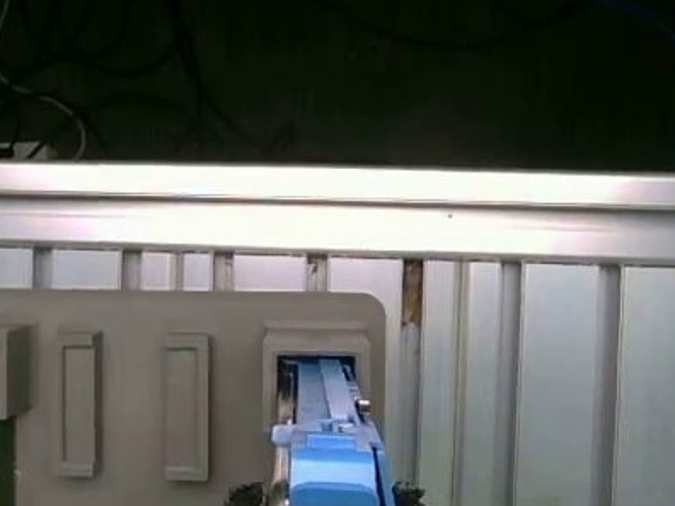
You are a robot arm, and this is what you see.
Estimate depth: the grey holder at (128, 329). Roughly is fine.
27 cm

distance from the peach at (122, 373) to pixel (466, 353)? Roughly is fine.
No peach visible

